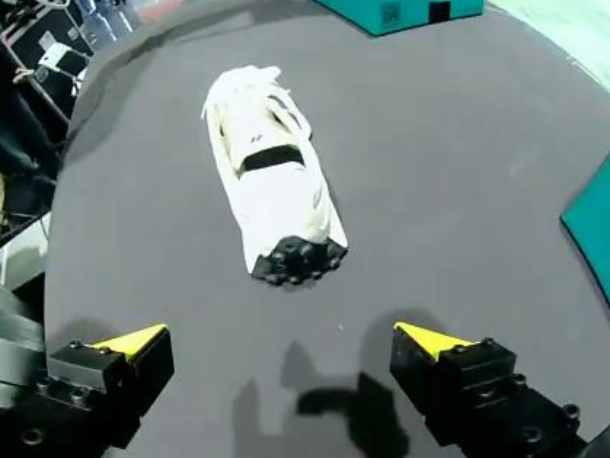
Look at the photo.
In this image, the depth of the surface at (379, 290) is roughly 25.6 cm.
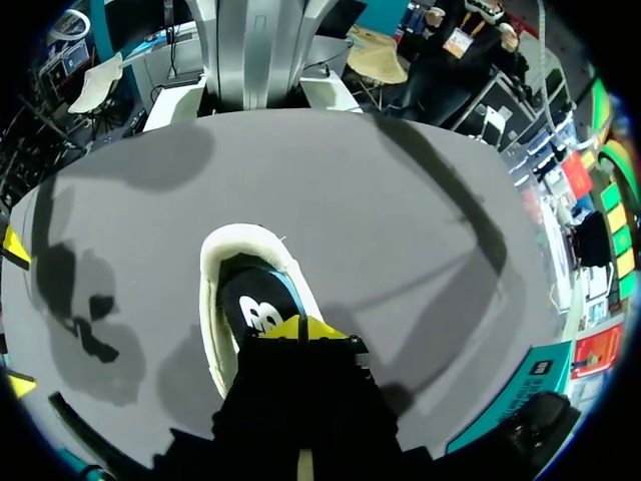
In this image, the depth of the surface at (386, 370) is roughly 19.9 cm.
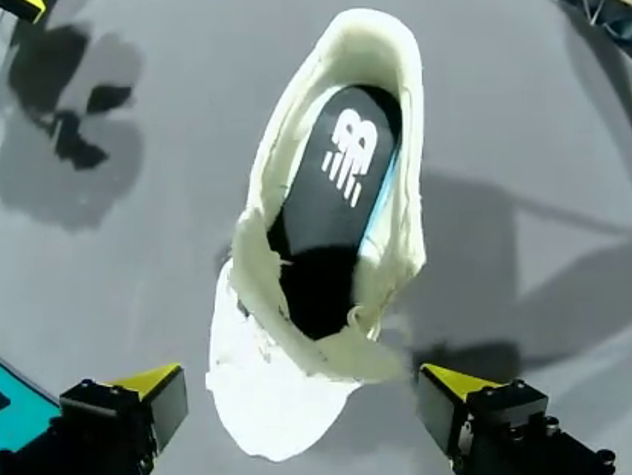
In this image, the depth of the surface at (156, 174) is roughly 23.9 cm.
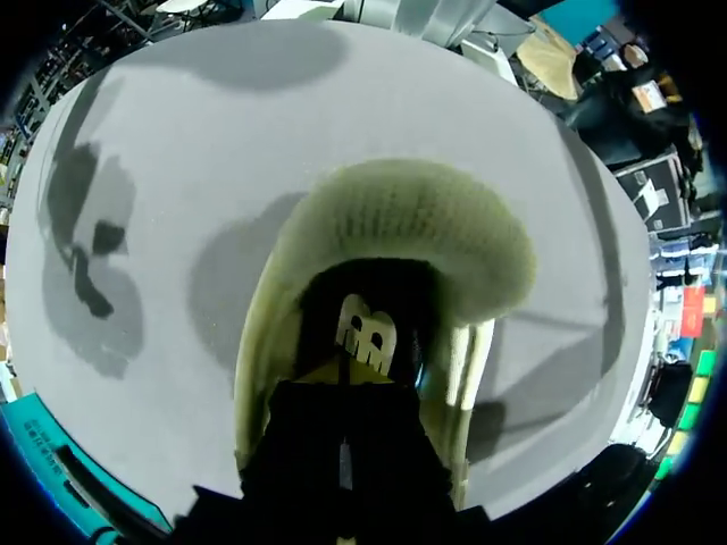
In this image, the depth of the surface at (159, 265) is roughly 12.9 cm.
